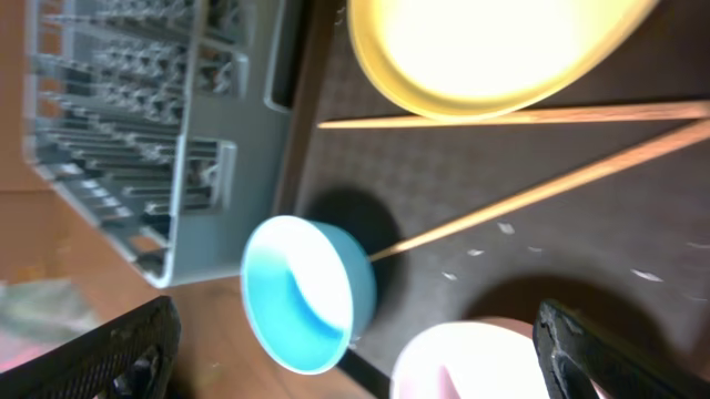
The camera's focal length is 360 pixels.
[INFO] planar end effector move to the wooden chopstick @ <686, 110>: 15.5 cm to the right, 3.9 cm up.
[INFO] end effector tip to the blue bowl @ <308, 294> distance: 23.8 cm.
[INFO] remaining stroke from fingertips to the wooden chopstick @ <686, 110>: 9.8 cm.
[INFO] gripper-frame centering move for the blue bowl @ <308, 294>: 4.0 cm to the left, 14.2 cm down.
